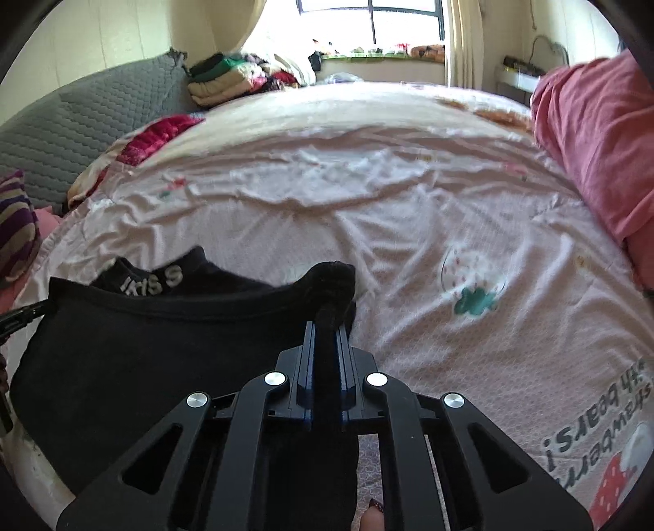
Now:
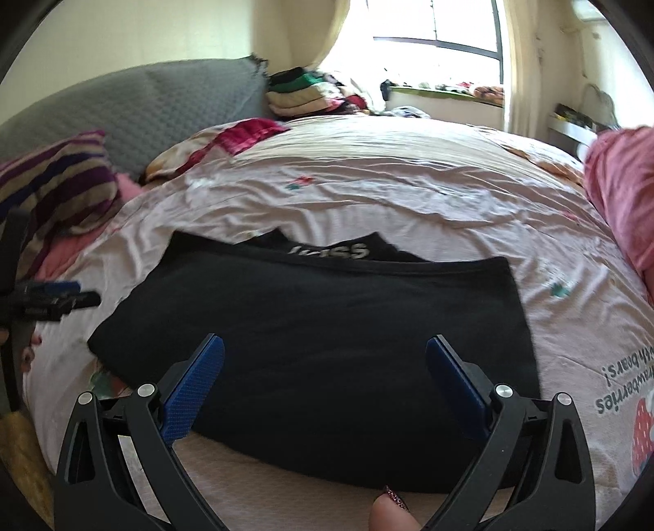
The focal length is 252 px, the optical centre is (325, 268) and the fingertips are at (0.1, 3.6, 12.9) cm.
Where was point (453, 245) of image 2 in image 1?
[303, 242]
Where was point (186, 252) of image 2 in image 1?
[56, 299]
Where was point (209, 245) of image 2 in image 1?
[68, 289]
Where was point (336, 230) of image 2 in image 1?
[175, 246]
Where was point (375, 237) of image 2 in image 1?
[196, 253]
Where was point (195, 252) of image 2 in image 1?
[61, 298]
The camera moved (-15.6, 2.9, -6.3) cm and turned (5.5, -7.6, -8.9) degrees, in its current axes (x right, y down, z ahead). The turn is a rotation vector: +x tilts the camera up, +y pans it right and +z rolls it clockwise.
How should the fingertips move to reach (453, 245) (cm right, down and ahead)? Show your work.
Same point in image 1: (303, 242)
Lens distortion: too large to triangulate
Depth by eye: about 29.8 cm
Right of the camera: about 16.9 cm
Down from the camera: about -3.0 cm
From the fingertips = (right, down, depth) - fingertips = (16.9, -3.0, 29.8) - (0.1, 3.6, 12.9) = (16.8, -6.6, 16.9) cm
If I closed now, would that point be between the fingertips? no
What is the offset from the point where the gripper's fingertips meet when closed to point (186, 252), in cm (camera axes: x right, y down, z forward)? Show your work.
Same point in image 1: (56, 299)
Lens distortion: too large to triangulate
Depth by eye: about 29.3 cm
Right of the camera: about -18.1 cm
Down from the camera: about -2.1 cm
From the fingertips = (right, down, depth) - fingertips = (-18.1, -2.1, 29.3) - (0.1, 3.6, 12.9) = (-18.2, -5.7, 16.4) cm
If I closed now, would that point be between the fingertips? no
